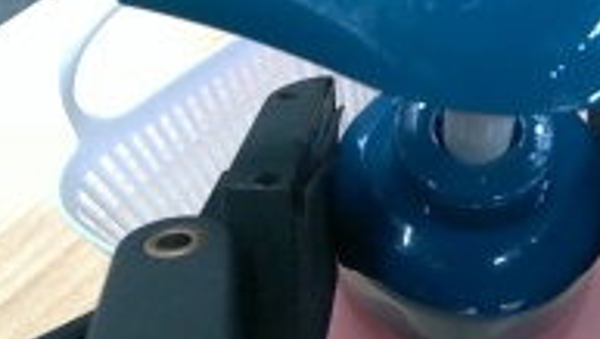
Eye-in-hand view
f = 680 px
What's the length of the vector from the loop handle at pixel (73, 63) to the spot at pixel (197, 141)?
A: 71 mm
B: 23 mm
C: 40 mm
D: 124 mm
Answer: A
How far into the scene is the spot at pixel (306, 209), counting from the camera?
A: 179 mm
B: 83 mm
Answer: B
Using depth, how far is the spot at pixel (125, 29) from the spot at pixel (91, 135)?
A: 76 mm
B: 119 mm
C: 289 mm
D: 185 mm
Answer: D
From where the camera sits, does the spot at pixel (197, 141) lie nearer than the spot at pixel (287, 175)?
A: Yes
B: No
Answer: B
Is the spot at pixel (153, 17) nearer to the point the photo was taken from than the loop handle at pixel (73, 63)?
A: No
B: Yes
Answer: A
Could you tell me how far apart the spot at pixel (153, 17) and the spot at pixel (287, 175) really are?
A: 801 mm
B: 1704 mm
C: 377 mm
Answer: C
